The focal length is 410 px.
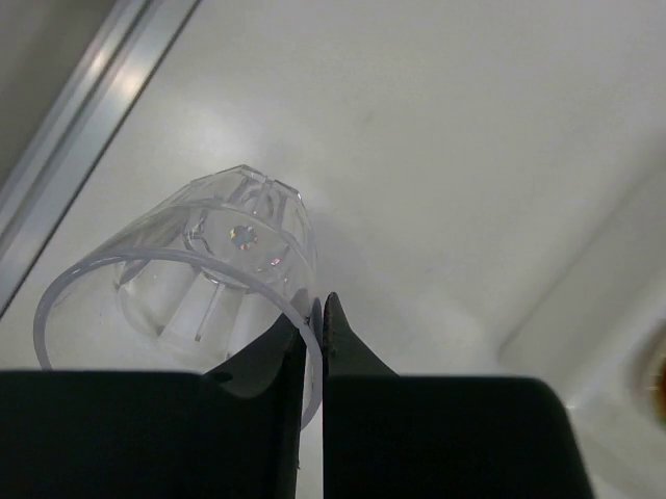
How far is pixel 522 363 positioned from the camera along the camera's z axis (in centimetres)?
35.6

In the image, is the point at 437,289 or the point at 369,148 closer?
the point at 369,148

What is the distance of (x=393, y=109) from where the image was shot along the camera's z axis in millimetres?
348

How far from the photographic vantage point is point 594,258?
0.370 meters

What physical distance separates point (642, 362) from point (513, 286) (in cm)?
16.3

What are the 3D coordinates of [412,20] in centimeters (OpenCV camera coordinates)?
(6.7, -19.5, 33.9)

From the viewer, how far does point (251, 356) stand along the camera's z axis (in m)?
0.088

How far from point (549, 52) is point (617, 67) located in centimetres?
7.2

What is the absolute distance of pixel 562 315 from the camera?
34.8 cm

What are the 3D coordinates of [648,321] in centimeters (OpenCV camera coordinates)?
(21.4, 4.6, 27.3)

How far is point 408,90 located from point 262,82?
123 mm

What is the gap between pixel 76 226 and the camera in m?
0.321

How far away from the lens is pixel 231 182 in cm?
31.9

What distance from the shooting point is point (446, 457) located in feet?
0.098

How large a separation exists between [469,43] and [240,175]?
22.7cm

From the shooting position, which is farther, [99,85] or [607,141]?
[607,141]

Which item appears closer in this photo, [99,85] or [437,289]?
[99,85]
